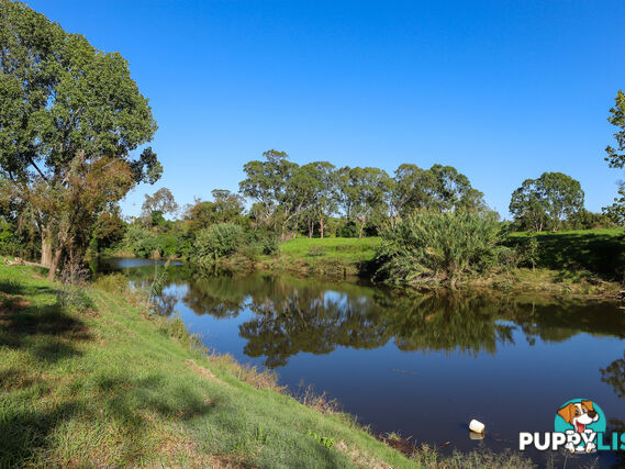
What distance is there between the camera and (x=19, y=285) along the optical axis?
1180cm

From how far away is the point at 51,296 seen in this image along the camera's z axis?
11073 millimetres

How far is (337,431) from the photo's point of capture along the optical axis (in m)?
6.02

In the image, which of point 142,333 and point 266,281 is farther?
point 266,281

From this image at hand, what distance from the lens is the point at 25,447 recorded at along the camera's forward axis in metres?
3.28

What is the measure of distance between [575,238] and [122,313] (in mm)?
32578

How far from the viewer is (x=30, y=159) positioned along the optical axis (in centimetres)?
1997

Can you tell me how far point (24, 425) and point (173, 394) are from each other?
6.32 feet

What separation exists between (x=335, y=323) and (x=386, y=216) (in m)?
43.4

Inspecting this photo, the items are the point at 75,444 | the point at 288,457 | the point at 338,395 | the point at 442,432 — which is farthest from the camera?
the point at 338,395

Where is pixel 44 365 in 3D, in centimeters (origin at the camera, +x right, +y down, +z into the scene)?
(-391, 191, 535)

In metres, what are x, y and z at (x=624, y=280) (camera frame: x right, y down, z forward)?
(17.42, 2.58, 20.96)

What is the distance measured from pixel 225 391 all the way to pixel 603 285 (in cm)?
2468

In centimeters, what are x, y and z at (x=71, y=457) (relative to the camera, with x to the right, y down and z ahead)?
(-221, 205, 337)

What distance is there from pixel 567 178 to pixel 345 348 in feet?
200

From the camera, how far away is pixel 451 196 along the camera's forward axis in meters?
64.5

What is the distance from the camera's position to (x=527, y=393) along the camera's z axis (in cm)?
956

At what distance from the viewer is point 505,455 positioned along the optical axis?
661cm

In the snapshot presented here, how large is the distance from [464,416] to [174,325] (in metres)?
9.79

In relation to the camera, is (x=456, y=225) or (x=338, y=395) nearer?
(x=338, y=395)

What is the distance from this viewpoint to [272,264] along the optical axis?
46155mm

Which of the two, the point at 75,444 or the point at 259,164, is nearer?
the point at 75,444

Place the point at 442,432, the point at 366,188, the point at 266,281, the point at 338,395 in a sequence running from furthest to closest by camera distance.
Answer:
1. the point at 366,188
2. the point at 266,281
3. the point at 338,395
4. the point at 442,432
